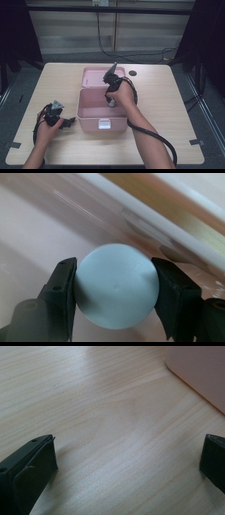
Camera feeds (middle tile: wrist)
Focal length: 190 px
**Could a parallel gripper set to 0.7 inches close around the pale blue ball near 116,284?**
Nope

**What's the depth to the pale blue ball near 116,284, in inches? Tell me briefly.**
3.4 inches.

